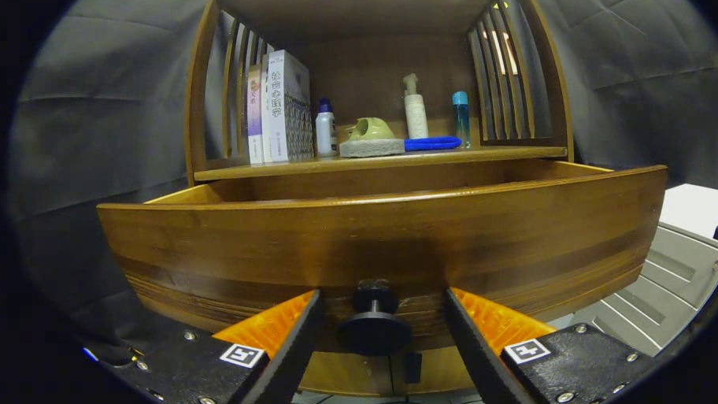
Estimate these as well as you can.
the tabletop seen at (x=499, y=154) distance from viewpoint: 10.7 inches.
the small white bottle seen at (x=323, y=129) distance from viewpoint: 19.7 inches.
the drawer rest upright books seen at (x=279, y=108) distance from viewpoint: 16.8 inches.
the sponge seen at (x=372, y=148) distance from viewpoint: 12.2 inches.
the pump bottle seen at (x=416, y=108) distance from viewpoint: 20.2 inches.
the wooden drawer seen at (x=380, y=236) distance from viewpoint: 5.4 inches.
